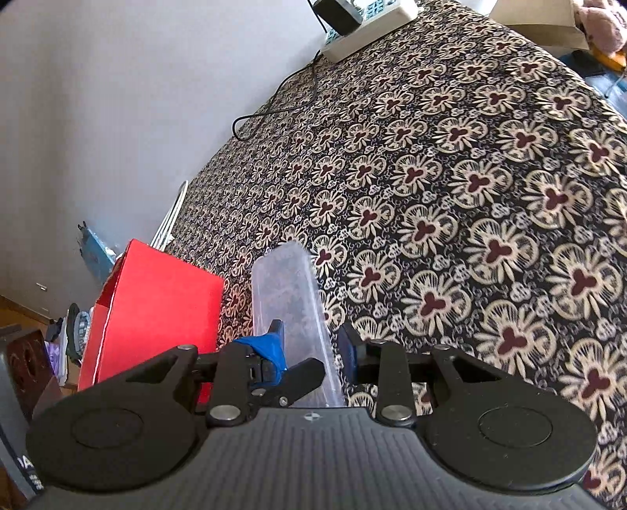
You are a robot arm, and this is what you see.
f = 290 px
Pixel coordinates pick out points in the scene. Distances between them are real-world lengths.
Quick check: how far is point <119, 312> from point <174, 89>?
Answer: 51.4 cm
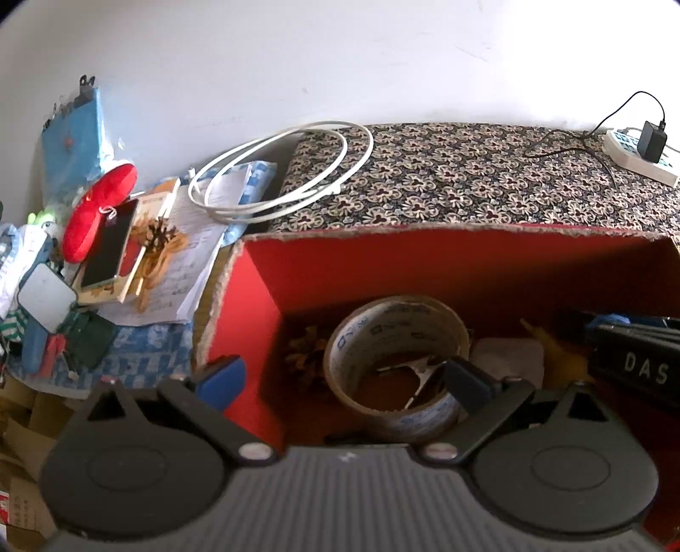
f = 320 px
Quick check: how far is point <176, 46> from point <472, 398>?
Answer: 61.6 cm
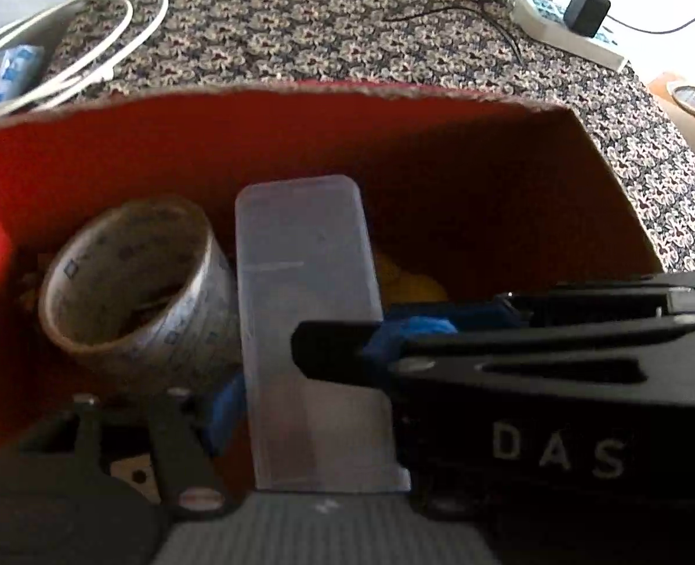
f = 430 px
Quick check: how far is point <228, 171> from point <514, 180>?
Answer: 15.0 cm
